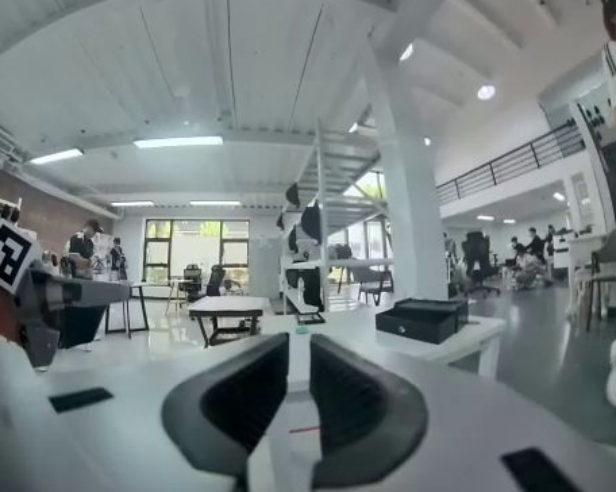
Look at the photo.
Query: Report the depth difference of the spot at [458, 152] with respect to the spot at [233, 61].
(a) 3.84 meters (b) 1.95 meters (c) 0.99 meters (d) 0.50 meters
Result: a
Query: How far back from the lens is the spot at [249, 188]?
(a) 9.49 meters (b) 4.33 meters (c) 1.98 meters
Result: b
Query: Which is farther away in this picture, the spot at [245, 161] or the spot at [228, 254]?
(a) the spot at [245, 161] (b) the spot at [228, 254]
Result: b
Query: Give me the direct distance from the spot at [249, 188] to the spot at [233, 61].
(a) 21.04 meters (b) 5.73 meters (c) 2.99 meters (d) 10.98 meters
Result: c
